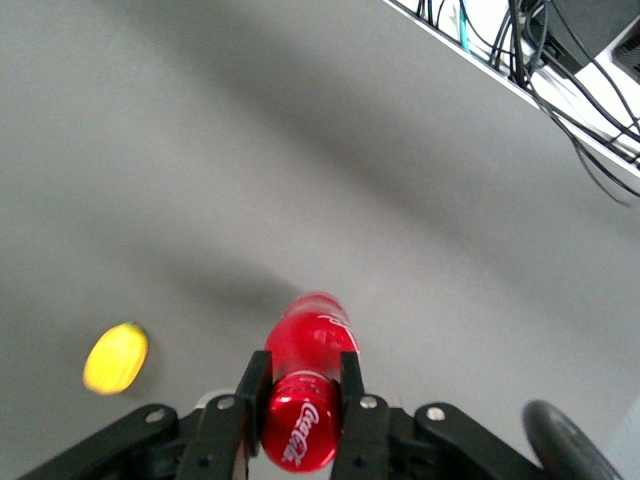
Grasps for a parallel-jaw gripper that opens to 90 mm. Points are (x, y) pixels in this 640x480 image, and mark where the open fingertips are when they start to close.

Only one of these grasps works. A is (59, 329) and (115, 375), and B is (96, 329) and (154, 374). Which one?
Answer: B

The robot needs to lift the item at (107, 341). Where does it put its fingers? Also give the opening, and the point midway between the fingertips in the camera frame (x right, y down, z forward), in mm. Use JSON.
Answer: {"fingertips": [[114, 317], [129, 392]], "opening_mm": 90, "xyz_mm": [-237, 134, 446]}

